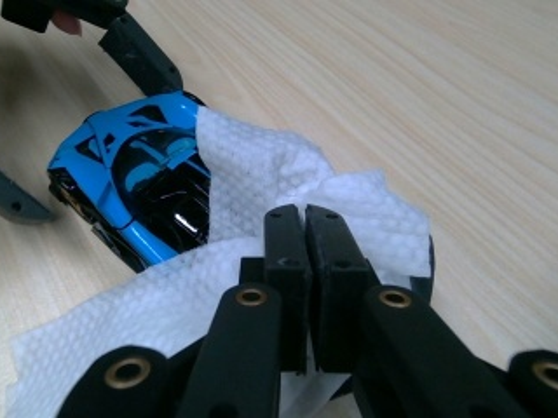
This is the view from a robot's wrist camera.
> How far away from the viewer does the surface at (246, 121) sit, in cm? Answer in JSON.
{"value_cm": 19.0}
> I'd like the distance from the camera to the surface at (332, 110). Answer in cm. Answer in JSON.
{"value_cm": 19.8}
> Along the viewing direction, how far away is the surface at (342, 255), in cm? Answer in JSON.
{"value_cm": 7.5}
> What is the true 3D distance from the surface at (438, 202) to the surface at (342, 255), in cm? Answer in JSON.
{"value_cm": 11.1}
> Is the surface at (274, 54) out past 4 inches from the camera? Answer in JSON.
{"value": true}
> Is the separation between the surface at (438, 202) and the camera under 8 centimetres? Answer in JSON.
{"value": false}
